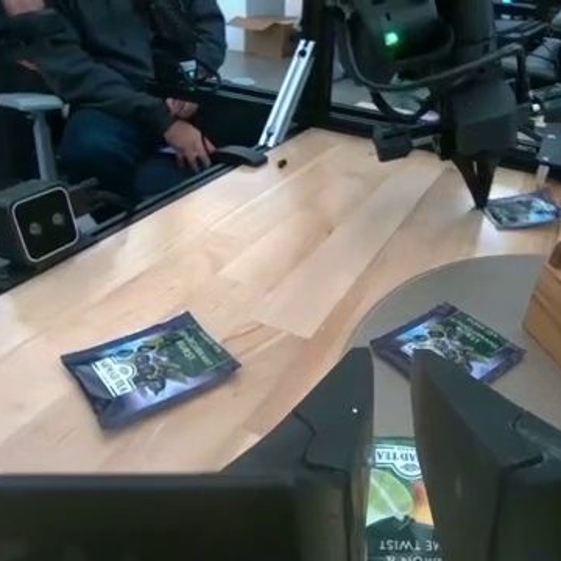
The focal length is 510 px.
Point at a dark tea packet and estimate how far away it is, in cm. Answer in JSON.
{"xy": [144, 371], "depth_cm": 26.9}
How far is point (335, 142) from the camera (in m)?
0.65
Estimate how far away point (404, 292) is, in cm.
36.5
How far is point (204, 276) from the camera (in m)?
0.36
